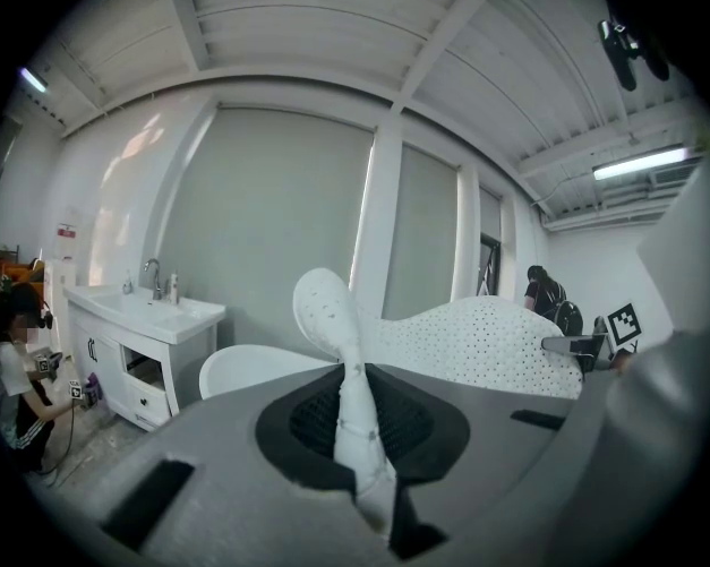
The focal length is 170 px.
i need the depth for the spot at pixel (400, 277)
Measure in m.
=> 1.40
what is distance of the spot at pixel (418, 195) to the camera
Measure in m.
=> 1.44
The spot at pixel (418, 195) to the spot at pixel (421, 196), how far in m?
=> 0.04
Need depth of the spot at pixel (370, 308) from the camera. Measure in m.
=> 1.17
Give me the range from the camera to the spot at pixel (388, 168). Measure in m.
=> 1.22
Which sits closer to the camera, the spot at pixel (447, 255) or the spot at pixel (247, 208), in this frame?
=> spot at pixel (247, 208)
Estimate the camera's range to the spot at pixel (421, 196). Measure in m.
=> 1.45
